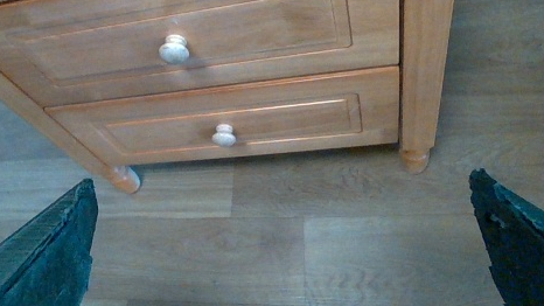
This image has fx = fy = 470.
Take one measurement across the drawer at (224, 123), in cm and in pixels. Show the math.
Physical size ≈ 37.0 cm
Edge pixels: (81, 141), (397, 103)
Apparent size = √((397 − 81)² + (141 − 103)²) = 318 px
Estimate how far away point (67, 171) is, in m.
0.780
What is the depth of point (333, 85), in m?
0.443
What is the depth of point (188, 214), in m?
0.674
